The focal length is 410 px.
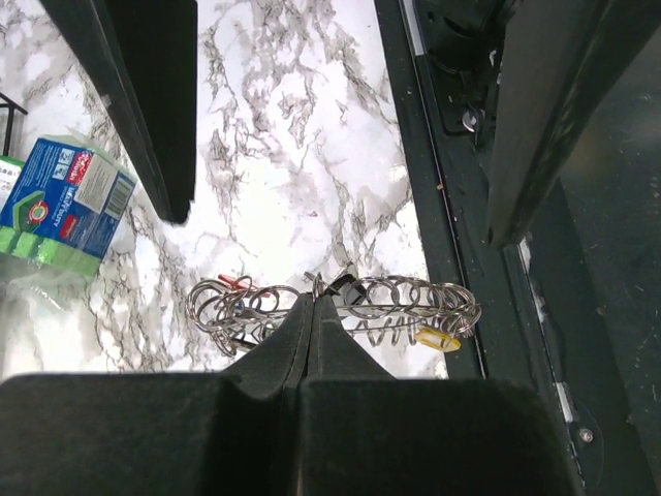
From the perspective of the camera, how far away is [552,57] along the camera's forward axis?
8.1 centimetres

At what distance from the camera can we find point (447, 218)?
1.414ft

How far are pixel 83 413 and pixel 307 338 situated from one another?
0.233ft

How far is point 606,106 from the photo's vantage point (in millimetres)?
453

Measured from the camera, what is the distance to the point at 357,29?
491 millimetres

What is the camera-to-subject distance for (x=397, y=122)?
1.505ft

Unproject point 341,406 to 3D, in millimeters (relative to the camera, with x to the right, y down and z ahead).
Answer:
(1, 12, 32)

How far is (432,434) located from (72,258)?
17.21 inches

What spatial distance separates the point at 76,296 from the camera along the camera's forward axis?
1.377 feet

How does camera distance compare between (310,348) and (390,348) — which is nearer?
(310,348)

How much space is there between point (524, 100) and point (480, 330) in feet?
1.124

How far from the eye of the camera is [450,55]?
17.54 inches

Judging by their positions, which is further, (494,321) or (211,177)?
(211,177)

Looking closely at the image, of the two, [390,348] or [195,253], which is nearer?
[390,348]

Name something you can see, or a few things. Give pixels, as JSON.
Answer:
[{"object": "yellow-headed key", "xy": [434, 337]}]

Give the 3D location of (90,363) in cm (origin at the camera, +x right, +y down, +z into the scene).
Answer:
(-24.4, 11.1, 40.3)

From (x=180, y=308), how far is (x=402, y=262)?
0.233m

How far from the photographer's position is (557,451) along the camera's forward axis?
0.099 feet
